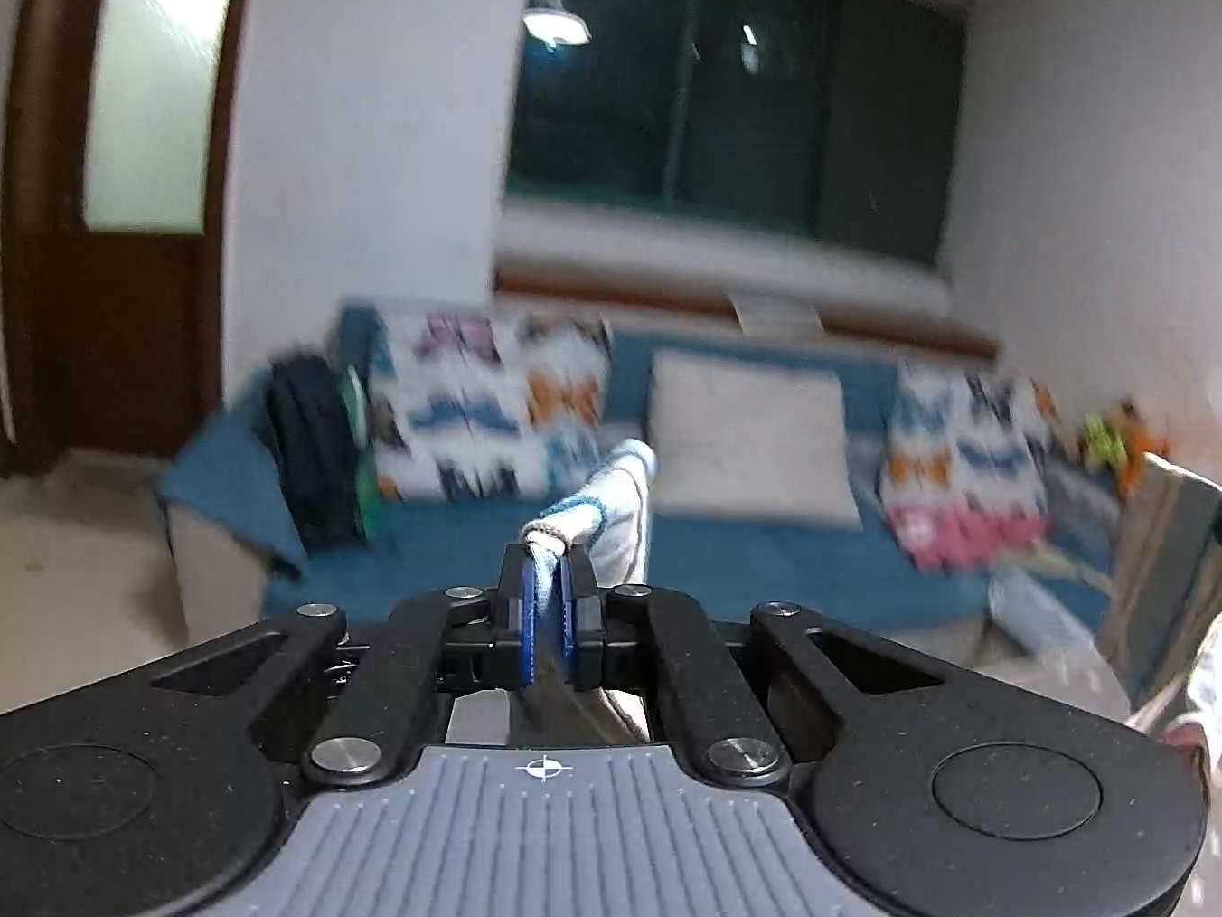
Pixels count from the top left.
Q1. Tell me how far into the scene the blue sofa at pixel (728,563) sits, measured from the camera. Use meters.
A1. Maybe 1.420 meters.

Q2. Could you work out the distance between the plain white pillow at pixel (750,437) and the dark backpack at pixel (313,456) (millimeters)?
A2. About 1106 millimeters apart.

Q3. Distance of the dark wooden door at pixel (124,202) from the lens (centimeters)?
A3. Maybe 188.0 centimeters.

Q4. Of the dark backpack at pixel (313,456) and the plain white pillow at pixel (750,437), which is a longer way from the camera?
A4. The plain white pillow is further.

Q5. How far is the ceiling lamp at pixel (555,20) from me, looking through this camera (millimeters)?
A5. 2218 millimeters or so.

